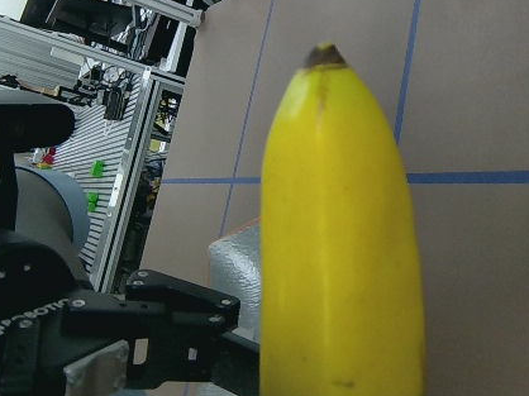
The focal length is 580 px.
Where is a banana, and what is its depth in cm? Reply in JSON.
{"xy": [343, 340], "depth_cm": 13.2}
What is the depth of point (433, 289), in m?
0.50
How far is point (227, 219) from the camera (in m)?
0.92
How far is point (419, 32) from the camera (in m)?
0.62
